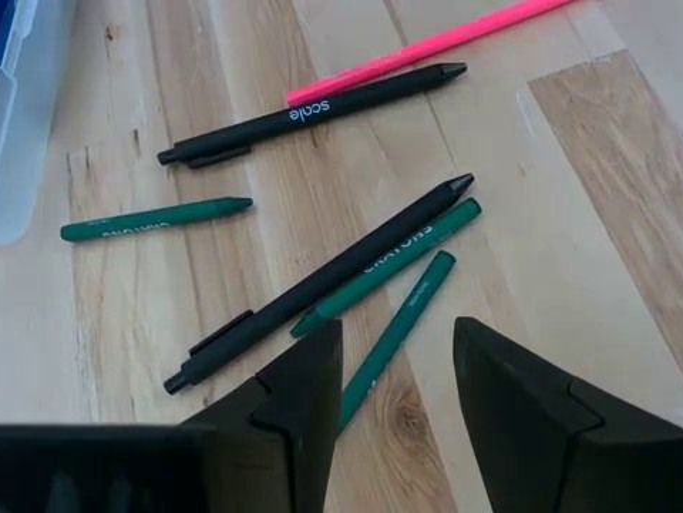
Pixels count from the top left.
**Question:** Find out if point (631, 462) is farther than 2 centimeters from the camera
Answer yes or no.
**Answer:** Yes

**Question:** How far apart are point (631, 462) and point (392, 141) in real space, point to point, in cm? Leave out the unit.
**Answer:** 17.3

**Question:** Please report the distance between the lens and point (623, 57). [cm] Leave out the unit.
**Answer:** 19.7

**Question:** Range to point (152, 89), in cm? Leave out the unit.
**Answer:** 23.9

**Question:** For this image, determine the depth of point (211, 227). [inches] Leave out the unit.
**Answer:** 8.0

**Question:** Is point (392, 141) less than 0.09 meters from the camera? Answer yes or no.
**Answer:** No

